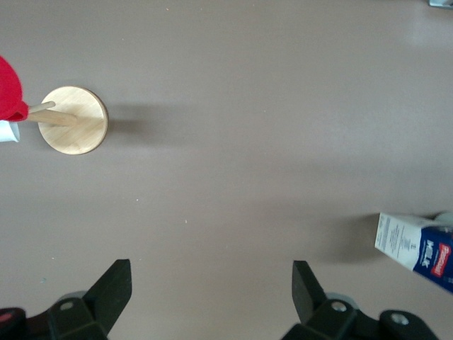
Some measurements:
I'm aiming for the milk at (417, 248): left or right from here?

I'm going with right.

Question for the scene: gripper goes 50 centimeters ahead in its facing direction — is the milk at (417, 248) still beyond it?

no

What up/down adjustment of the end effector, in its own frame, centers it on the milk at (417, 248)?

Shift 8.1 centimeters down.

